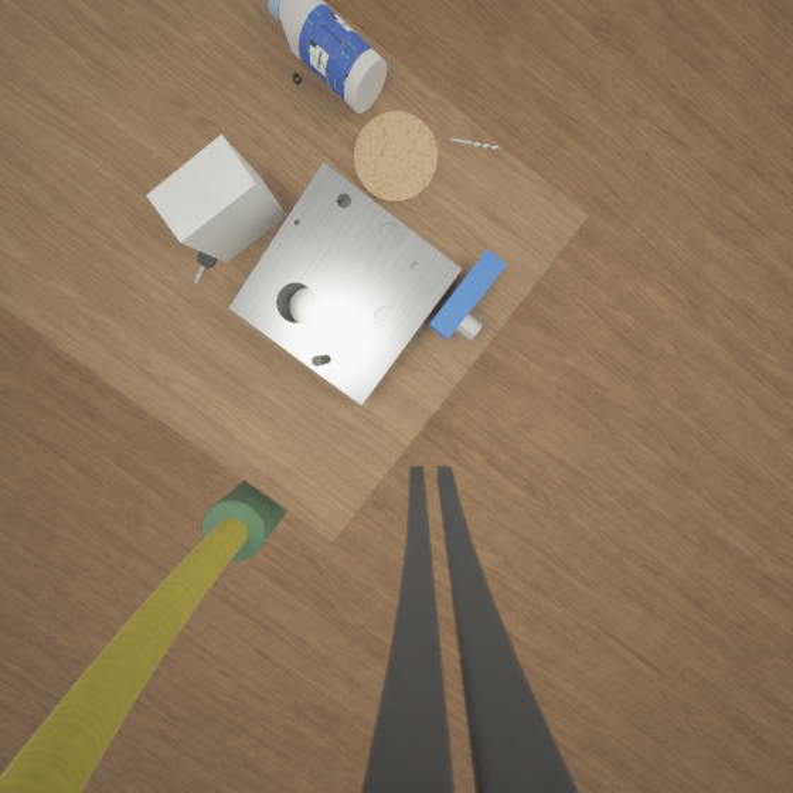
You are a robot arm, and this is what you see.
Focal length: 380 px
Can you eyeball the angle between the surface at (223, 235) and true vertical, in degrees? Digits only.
0
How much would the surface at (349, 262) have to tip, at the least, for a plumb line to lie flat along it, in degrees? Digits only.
90
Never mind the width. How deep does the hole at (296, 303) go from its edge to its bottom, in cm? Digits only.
5
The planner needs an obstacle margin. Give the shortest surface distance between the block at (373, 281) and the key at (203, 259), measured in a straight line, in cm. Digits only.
7
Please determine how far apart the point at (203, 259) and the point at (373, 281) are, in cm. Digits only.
23
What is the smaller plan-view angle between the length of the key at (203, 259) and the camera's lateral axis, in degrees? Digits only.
79
